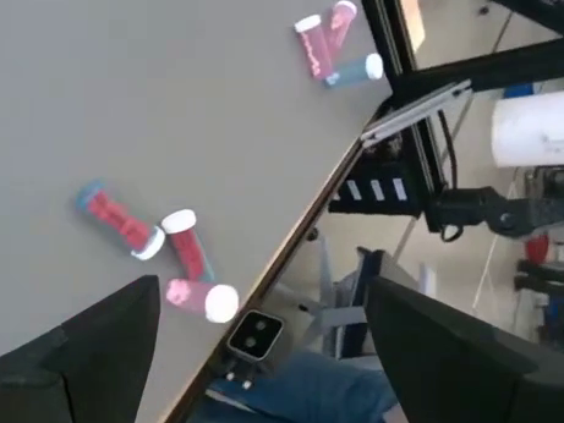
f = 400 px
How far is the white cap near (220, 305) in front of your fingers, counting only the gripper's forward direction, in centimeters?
14.7cm
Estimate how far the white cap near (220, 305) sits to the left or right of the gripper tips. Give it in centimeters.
1.6cm to the left
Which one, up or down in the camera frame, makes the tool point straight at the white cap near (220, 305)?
down
